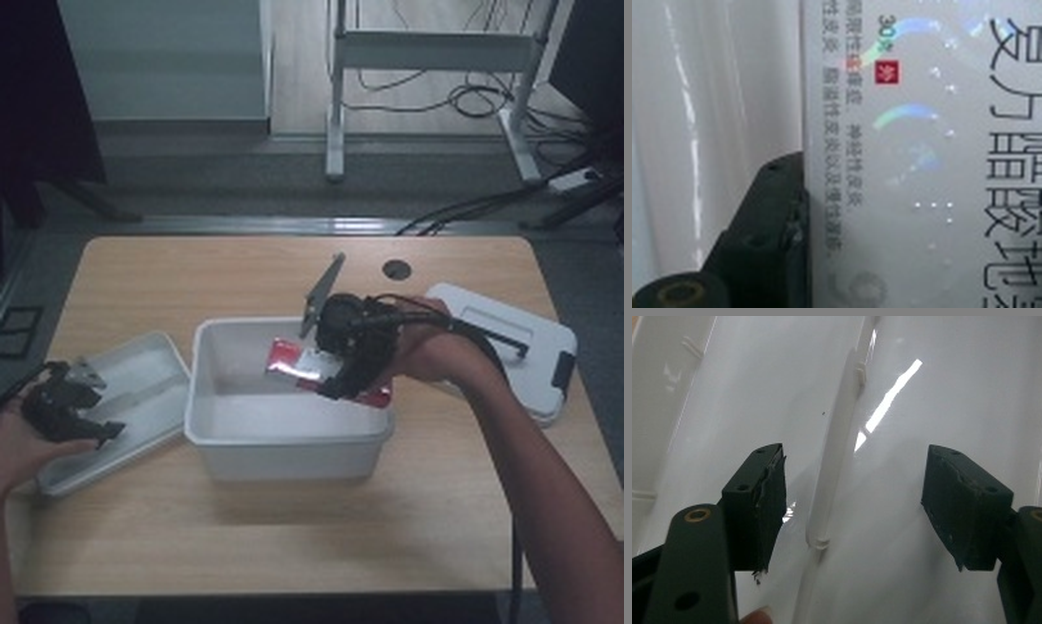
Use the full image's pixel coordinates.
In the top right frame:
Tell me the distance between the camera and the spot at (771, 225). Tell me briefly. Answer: 3.0 inches from the camera.
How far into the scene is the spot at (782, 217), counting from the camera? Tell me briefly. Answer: 3.1 inches or so.
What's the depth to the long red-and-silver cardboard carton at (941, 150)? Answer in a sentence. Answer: I'd say 3.2 inches.
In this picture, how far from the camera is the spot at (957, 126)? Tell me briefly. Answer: About 3.2 inches from the camera.
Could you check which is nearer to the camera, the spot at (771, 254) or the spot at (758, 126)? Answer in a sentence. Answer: The spot at (771, 254) is nearer.
